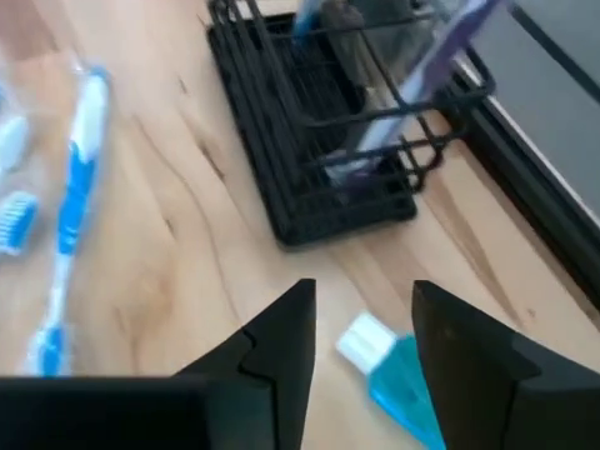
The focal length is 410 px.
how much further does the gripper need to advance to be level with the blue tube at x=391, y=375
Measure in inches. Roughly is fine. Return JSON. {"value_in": 2}
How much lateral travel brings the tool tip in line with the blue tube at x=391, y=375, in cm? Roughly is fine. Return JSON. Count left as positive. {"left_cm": -2}
